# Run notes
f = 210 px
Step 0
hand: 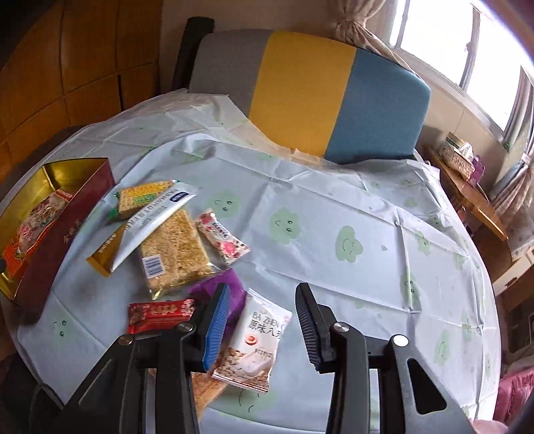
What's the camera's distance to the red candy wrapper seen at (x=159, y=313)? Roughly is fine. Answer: That's 6 in.
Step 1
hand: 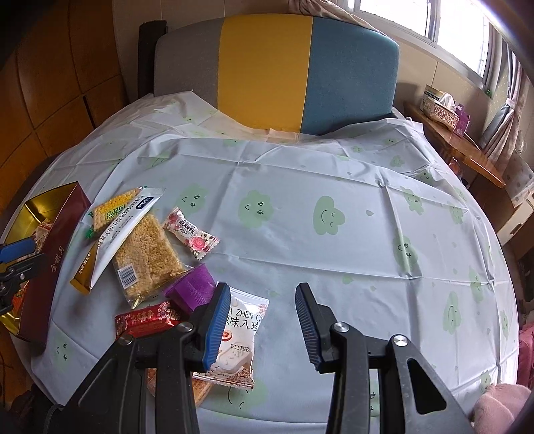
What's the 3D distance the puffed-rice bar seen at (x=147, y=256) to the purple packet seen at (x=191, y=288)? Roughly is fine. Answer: Best guess: 3 in.
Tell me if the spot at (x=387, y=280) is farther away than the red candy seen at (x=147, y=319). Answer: Yep
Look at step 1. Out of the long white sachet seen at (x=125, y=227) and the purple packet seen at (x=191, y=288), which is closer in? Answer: The purple packet.
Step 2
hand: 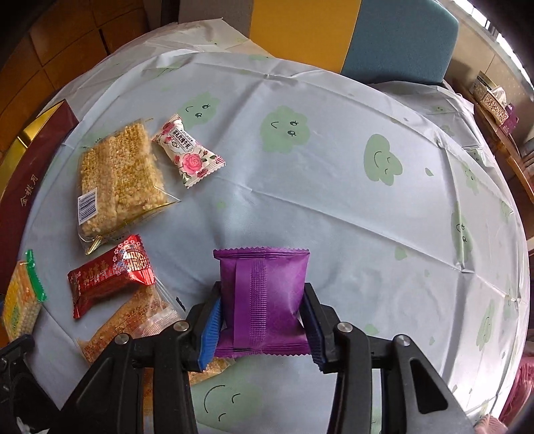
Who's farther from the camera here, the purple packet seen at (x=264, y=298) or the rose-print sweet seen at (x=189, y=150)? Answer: It would be the rose-print sweet.
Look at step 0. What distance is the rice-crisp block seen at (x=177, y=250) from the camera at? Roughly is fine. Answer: Estimated at 8 in.
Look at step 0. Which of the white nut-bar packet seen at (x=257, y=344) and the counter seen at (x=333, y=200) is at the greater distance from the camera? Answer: The counter is further away.
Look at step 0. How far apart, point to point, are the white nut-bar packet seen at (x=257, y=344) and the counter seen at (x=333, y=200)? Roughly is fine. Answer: Roughly 10 in.
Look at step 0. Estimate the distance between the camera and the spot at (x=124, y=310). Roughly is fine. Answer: 7 in, roughly.
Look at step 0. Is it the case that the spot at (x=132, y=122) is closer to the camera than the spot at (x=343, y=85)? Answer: Yep
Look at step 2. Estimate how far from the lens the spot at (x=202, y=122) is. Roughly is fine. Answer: Maybe 7 in.
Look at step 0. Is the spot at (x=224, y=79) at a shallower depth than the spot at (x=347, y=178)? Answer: Nope
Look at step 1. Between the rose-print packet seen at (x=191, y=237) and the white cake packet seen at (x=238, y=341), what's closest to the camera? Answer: Pretty sure it's the white cake packet.
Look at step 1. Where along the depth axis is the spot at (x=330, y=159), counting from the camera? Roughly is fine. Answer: Somewhere near 13 in.
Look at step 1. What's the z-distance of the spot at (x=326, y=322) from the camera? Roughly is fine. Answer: About 3 in.
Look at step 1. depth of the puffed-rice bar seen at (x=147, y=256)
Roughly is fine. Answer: Roughly 8 in.
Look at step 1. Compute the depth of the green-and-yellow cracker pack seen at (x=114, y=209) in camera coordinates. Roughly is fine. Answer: The green-and-yellow cracker pack seen at (x=114, y=209) sits about 9 in away.
